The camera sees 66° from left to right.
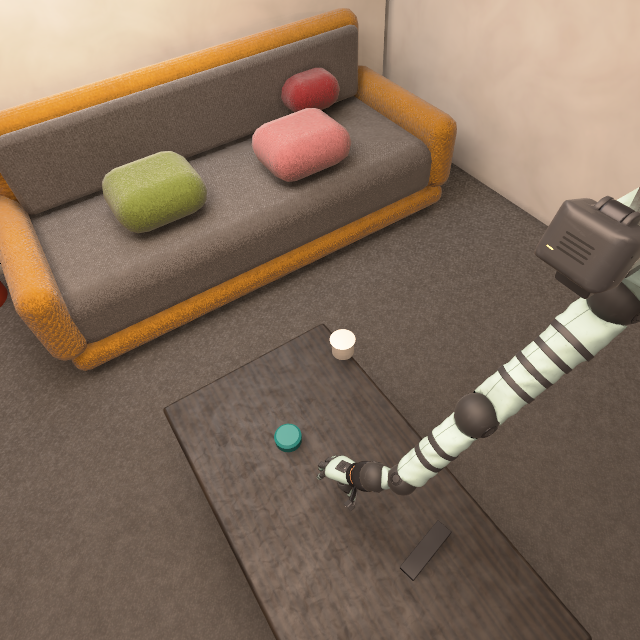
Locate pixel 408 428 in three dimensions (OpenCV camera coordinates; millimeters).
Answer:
(301, 369, 1682)

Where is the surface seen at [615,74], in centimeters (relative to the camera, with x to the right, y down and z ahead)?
(137.1, -113.9, 229.5)

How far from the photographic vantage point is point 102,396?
2.42 meters

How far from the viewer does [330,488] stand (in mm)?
1565

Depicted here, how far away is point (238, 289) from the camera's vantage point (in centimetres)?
264.3

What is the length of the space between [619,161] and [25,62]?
117.31 inches

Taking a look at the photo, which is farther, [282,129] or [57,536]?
[282,129]

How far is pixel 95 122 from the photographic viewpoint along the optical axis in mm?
2435

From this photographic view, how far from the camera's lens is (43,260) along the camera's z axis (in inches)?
90.07

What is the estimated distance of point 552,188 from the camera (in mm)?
2880

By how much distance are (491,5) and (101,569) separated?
3297mm

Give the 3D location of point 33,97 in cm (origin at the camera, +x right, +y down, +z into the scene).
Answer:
(-147.4, -114.5, 254.5)

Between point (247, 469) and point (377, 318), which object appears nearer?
point (247, 469)

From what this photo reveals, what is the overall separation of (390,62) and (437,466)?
10.850ft

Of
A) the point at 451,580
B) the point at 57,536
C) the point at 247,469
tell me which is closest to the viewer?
the point at 451,580

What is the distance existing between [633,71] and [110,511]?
2.98 metres

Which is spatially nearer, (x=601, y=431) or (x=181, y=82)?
(x=601, y=431)

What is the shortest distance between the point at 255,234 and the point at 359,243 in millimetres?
761

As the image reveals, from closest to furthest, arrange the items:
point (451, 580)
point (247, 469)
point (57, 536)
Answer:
1. point (451, 580)
2. point (247, 469)
3. point (57, 536)

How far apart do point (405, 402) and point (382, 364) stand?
0.23 meters

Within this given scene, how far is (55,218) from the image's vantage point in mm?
2590

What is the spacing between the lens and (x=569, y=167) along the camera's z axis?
107.16 inches

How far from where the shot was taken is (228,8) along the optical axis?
2784mm
